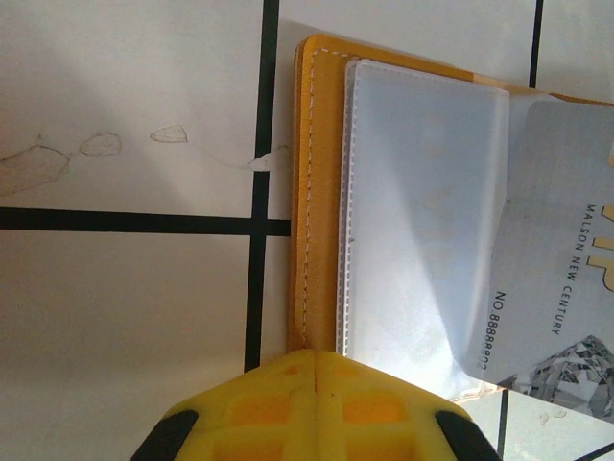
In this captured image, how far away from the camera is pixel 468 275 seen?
4.53 inches

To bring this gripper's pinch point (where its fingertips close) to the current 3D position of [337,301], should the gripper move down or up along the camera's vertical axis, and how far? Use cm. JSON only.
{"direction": "up", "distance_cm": 1.7}

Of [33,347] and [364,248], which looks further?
[364,248]

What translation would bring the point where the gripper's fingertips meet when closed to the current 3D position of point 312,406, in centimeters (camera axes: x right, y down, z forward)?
(0.0, -0.4, -2.8)

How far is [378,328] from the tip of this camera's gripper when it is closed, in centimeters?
2.1

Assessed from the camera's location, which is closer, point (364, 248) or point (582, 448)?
point (364, 248)

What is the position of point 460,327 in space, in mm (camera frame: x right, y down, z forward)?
(48, 29, 116)

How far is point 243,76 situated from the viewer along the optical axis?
0.085 metres

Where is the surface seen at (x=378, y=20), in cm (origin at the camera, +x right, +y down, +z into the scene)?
(1.9, -5.6, 10.0)

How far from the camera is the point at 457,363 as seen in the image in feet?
0.383

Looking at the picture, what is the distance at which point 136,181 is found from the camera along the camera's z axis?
0.250ft

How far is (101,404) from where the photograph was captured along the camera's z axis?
76 mm

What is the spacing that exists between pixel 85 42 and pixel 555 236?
0.127m

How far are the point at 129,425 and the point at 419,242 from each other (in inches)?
3.24

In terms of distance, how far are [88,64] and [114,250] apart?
0.116ft

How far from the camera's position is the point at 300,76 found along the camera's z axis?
88 mm

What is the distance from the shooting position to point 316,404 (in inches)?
2.59

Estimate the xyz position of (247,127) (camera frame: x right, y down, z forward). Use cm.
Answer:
(-1.3, -2.4, 8.6)

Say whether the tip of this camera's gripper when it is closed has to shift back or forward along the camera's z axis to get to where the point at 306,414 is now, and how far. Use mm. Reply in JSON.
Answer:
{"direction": "back", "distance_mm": 30}

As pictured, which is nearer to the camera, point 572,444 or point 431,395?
point 431,395

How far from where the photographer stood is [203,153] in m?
0.082

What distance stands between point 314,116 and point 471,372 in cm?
9.2

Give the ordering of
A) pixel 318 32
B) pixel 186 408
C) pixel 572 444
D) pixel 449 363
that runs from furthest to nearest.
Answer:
1. pixel 572 444
2. pixel 449 363
3. pixel 318 32
4. pixel 186 408

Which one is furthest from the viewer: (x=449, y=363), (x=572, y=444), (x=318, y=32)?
(x=572, y=444)

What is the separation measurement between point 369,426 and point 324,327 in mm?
36

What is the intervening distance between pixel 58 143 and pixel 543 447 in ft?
0.642

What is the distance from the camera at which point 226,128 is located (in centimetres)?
8.4
